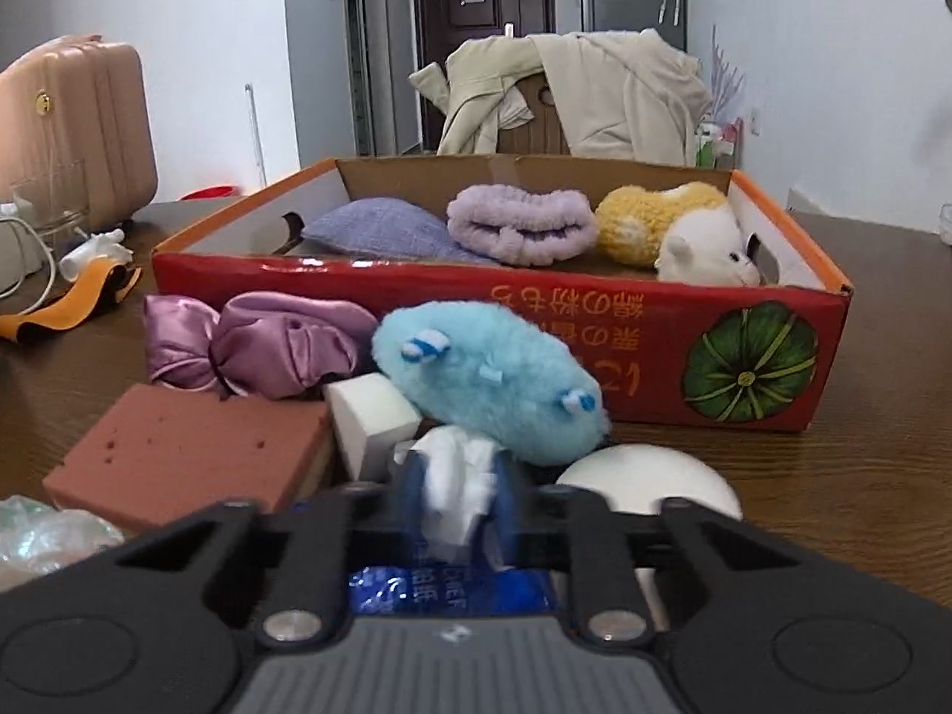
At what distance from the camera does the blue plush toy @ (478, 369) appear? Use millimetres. Around 155 millimetres.
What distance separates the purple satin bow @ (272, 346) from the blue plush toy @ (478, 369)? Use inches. About 3.5 inches apart.
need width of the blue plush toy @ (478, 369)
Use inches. About 1.4 inches across.
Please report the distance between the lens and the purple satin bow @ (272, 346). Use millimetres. Maybe 202 millimetres.
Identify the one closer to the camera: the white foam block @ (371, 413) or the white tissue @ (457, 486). the white tissue
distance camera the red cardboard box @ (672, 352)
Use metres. Roughly 0.210 metres from the viewpoint.
